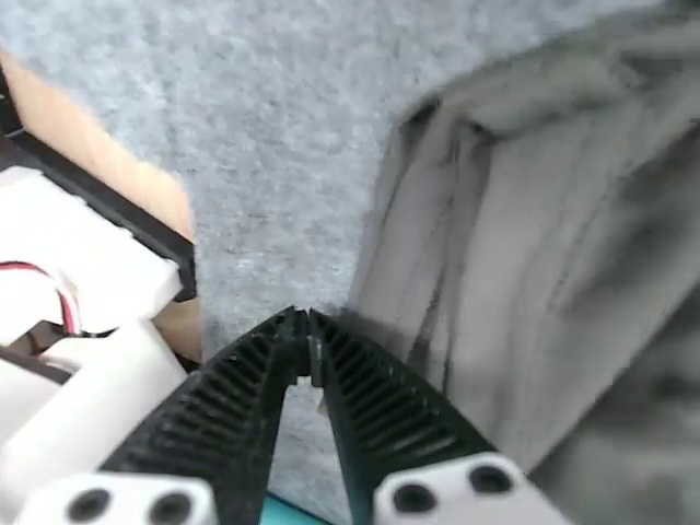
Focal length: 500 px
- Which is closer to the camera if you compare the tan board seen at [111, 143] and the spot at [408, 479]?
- the spot at [408, 479]
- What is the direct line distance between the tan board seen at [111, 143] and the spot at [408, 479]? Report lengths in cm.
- approx. 10.5 cm
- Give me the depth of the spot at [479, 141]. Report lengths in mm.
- approx. 99 mm
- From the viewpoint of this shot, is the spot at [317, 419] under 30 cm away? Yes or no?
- yes
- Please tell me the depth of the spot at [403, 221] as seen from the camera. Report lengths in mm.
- approx. 112 mm
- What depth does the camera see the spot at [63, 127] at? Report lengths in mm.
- approx. 128 mm
